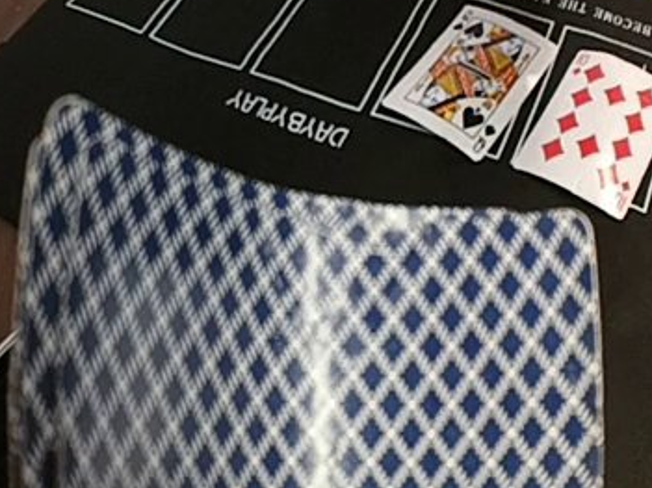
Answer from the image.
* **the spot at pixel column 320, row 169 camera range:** 312 millimetres
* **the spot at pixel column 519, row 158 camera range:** 291 millimetres
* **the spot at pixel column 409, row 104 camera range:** 310 millimetres
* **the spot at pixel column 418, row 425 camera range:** 59 millimetres
